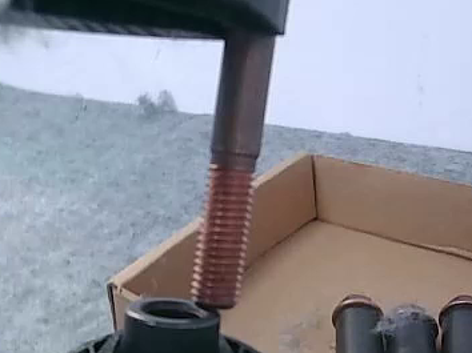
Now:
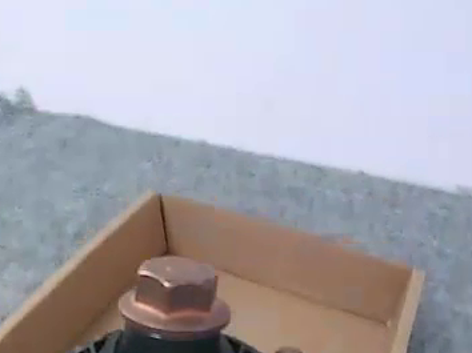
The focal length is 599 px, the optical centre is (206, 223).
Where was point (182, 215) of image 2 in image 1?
[334, 176]
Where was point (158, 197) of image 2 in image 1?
[309, 157]
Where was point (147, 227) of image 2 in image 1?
[297, 186]
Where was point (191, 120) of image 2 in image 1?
[334, 112]
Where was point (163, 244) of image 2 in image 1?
[312, 208]
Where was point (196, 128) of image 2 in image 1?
[339, 120]
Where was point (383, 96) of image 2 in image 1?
out of view
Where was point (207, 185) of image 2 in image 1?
hidden
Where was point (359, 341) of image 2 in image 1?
out of view
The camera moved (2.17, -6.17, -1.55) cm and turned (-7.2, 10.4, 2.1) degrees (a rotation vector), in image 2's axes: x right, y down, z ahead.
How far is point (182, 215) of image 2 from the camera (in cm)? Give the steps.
In image 1: (334, 176)
Lens distortion: small
Corrected for the turn = (334, 176) rotated by (7.2, -10.4, -2.1) degrees = (221, 98)
Parallax in y = 98 − 215 = -117 px
Pixels from centre = 98 − 223 = -125 px
Depth = (focal length × move down − pixels from centre × move ahead) / parallax = (599 × (-6.17) − (-125) × (-1.55)) / (-117) = (-3695.83 − 193.75) / (-117) = -3889.58 / (-117) = 33.2 cm
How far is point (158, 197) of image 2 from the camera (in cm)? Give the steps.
In image 1: (309, 157)
Lens distortion: small
Corrected for the turn = (309, 157) rotated by (7.2, -10.4, -2.1) degrees = (196, 79)
Parallax in y = 79 − 197 = -118 px
Pixels from centre = 79 − 223 = -144 px
Depth = (focal length × move down − pixels from centre × move ahead) / parallax = (599 × (-6.17) − (-144) × (-1.55)) / (-118) = (-3695.83 − 223.2) / (-118) = -3919.03 / (-118) = 33.2 cm
